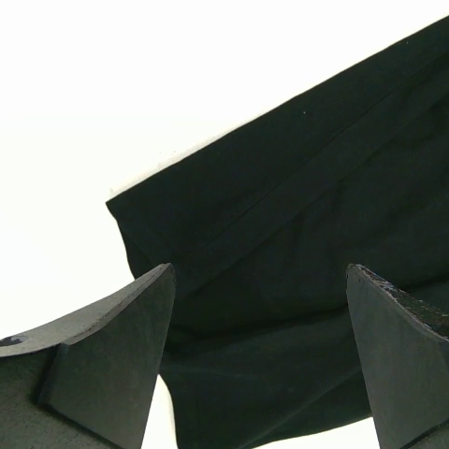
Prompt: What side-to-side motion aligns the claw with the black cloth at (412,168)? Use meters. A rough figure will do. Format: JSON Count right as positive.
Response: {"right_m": 0.13}

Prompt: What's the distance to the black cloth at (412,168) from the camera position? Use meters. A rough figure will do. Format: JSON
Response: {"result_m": 0.32}

